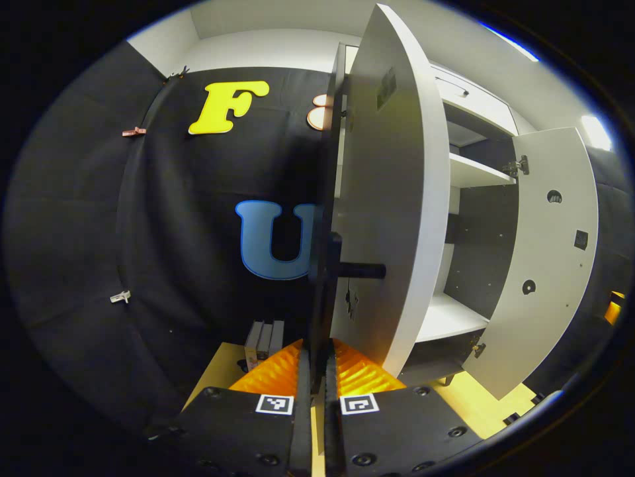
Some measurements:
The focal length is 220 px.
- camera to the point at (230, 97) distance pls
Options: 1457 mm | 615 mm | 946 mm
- 615 mm
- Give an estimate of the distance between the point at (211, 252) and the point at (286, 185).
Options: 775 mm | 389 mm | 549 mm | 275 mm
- 389 mm
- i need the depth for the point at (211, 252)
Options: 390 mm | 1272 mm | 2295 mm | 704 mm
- 704 mm
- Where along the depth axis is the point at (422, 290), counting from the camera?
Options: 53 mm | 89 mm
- 89 mm
